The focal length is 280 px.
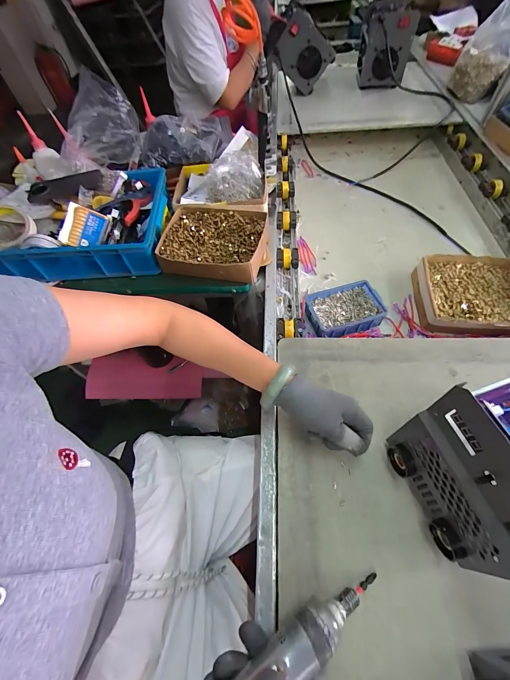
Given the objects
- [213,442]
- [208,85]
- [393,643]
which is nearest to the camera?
[393,643]

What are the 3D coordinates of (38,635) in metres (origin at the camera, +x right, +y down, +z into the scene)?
(-0.141, 0.193, 0.185)

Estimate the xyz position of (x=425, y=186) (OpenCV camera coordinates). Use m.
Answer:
(0.508, -0.459, 0.848)

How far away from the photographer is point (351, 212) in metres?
0.824

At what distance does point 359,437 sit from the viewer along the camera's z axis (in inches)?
14.41

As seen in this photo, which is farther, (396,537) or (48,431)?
(396,537)

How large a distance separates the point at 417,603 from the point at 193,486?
323mm

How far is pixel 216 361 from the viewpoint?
1.282ft

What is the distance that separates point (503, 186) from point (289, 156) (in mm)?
601

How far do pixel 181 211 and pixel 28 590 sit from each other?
0.661m

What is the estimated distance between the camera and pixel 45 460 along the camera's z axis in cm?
21.8

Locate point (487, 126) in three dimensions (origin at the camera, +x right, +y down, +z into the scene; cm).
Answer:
(68.5, -62.8, 83.5)

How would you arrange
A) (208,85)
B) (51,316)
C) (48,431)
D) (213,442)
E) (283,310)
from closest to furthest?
(48,431), (51,316), (213,442), (283,310), (208,85)

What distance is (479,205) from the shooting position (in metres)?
0.769

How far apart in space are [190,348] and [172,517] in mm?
233

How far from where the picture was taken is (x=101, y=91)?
2.231 ft

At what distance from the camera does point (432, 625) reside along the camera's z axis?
0.310 m

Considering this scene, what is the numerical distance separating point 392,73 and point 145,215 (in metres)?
1.051

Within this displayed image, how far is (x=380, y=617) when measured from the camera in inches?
12.47

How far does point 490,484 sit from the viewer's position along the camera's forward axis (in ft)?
0.798

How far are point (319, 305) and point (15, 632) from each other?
22.36 inches

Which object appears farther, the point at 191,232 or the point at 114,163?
the point at 114,163

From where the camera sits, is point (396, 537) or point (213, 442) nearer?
point (396, 537)
